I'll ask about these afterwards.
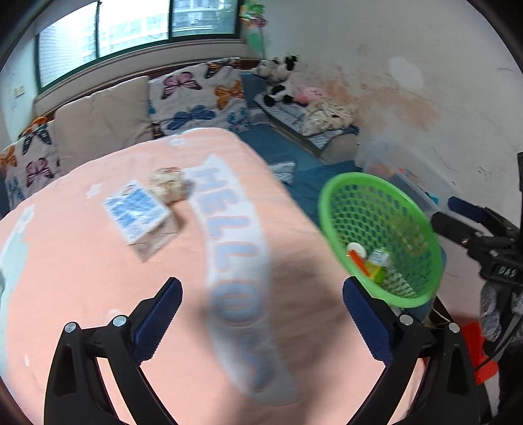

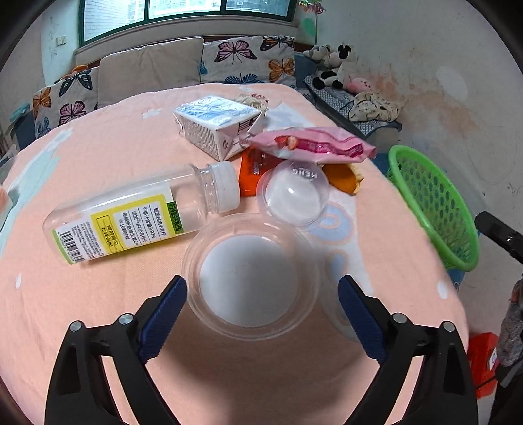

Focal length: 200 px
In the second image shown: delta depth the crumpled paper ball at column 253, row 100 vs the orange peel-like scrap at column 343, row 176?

37 millimetres

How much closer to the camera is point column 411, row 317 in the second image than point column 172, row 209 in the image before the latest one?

144 millimetres

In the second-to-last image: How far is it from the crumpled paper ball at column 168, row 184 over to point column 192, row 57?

1787 millimetres

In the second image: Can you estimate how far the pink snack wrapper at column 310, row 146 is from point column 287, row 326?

139 millimetres

